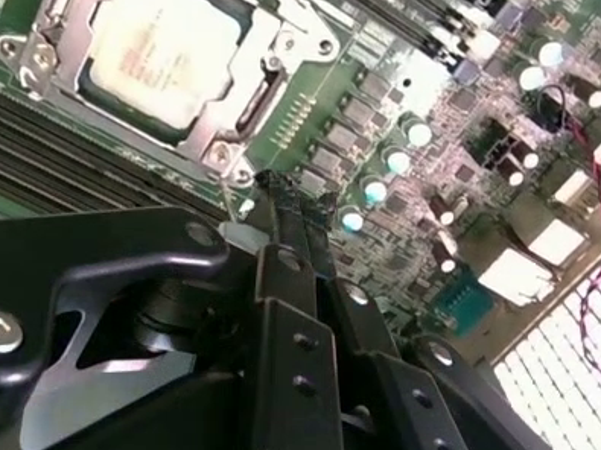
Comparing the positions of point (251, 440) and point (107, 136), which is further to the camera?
point (107, 136)

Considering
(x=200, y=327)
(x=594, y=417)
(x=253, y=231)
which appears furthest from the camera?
(x=594, y=417)

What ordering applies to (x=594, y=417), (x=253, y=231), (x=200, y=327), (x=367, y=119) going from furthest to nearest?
(x=367, y=119)
(x=594, y=417)
(x=253, y=231)
(x=200, y=327)

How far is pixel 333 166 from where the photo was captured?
22.6cm

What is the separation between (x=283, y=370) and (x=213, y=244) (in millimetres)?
36

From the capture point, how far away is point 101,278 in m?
0.089

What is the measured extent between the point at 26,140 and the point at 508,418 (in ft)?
0.610

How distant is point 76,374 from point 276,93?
14.2 centimetres

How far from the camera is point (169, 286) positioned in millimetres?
103

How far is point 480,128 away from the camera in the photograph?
0.757ft

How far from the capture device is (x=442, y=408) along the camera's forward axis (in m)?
0.093

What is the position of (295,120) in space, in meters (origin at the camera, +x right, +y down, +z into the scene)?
(-0.002, -0.038, 0.223)

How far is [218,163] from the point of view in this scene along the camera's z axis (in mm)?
222

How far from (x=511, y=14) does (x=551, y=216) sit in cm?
7.2

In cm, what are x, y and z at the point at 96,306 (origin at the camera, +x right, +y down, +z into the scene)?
(-3.2, 1.3, 9.3)

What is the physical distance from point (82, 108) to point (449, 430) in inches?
6.88

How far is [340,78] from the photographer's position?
0.218 meters

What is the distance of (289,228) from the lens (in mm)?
141

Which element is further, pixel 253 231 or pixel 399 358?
pixel 253 231

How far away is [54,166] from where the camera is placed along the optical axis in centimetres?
22.1

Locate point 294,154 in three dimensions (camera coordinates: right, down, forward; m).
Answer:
(-0.003, -0.026, 0.230)

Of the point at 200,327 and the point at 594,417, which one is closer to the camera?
the point at 200,327

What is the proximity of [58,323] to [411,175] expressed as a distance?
0.561 feet
